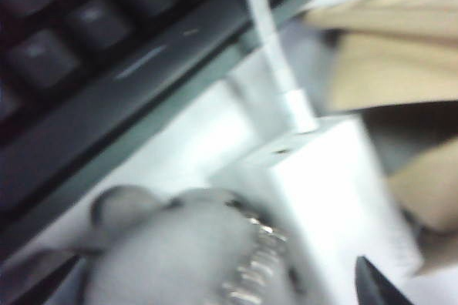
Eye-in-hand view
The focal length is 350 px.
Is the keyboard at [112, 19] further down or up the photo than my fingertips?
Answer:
up
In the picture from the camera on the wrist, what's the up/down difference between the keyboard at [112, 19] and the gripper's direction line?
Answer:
up: 5.4 centimeters
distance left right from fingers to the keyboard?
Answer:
left: 3.4 centimeters
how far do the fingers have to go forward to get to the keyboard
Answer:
4.4 centimeters
